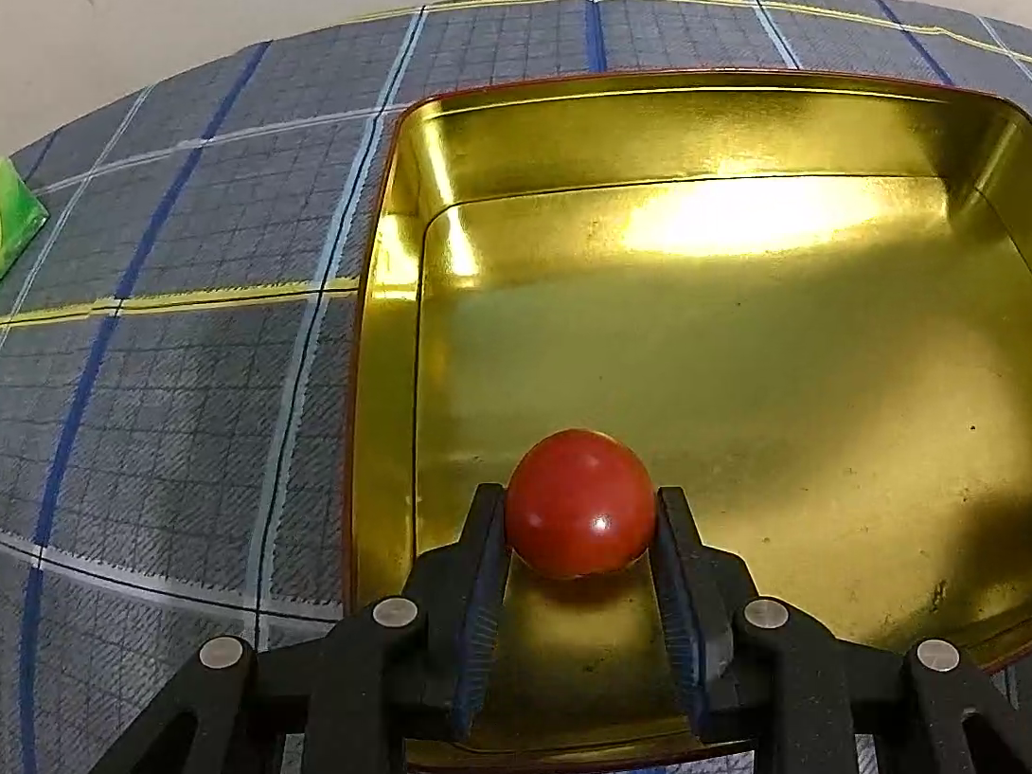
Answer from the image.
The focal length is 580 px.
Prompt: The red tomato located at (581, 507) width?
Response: My estimate is 1.1 in.

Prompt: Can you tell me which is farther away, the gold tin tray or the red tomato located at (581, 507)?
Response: I think the gold tin tray.

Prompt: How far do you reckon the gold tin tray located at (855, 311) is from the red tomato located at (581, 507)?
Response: Approximately 4.9 in.

